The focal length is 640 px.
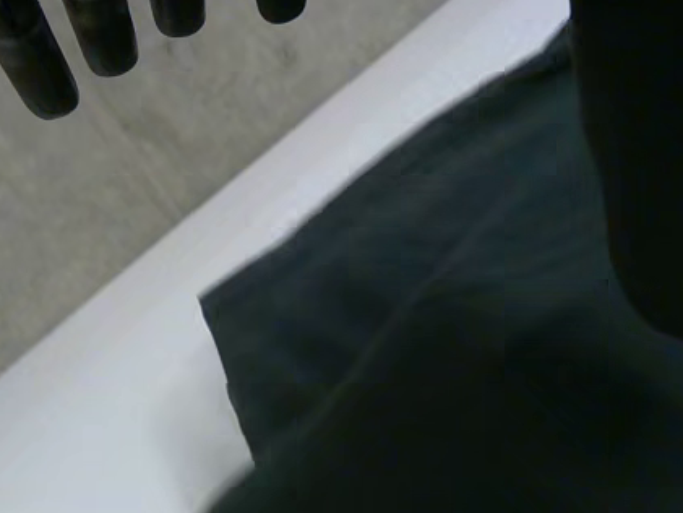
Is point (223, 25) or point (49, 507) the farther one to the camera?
point (223, 25)

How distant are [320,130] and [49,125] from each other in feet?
0.869

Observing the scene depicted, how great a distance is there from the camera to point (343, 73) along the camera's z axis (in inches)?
29.78

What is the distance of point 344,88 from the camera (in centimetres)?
74.9

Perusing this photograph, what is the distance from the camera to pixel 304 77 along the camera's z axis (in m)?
0.731

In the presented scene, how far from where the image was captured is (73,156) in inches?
23.75

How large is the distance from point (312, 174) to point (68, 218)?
25.1cm

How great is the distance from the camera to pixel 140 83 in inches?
24.87

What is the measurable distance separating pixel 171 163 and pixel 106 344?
23.2cm

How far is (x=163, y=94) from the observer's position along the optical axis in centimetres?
64.5

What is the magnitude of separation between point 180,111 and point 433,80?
0.262m

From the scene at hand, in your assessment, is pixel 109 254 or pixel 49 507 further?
pixel 109 254

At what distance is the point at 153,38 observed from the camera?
632 millimetres

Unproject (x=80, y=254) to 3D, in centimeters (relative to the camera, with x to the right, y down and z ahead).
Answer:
(-25.9, -0.3, 61.5)

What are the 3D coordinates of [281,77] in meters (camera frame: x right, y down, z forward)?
(-0.068, -0.202, 0.715)

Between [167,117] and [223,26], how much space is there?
4.60 inches

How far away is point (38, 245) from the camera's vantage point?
1.946ft

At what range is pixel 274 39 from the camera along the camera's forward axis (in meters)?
0.706

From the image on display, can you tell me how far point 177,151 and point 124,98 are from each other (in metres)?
0.075

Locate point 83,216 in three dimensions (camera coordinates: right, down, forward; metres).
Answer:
(-0.256, -0.040, 0.614)
